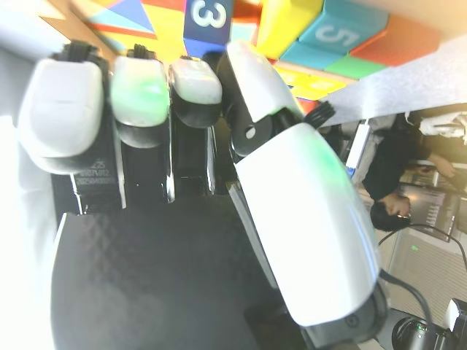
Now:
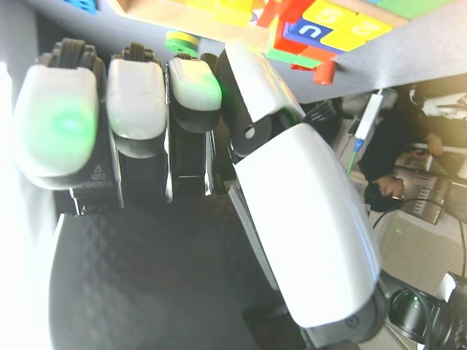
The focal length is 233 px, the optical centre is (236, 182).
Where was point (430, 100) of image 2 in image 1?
[426, 120]
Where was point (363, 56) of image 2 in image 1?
[342, 95]
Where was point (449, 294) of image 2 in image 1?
[453, 322]
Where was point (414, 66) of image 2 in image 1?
[392, 102]
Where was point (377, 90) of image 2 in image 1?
[364, 120]
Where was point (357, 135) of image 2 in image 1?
[347, 165]
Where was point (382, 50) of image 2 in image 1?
[358, 90]
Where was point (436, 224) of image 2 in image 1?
[449, 242]
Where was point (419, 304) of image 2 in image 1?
[424, 335]
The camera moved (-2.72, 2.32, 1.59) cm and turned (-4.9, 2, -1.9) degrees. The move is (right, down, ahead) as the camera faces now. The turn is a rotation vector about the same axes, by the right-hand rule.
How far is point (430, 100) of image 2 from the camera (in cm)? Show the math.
In image 1: (426, 120)
Lens distortion: too large to triangulate
Depth ≈ 80.7 cm
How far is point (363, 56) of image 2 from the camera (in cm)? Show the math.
In image 1: (342, 95)
Lens distortion: too large to triangulate
Depth ≈ 30.6 cm
